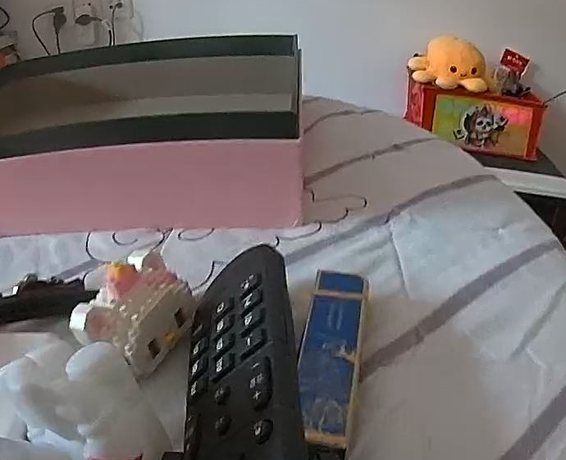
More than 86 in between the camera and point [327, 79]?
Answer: no
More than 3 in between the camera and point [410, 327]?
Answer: yes
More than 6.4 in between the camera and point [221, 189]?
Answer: yes
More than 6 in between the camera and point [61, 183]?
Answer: yes
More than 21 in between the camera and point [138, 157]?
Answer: no
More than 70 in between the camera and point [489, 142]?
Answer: no
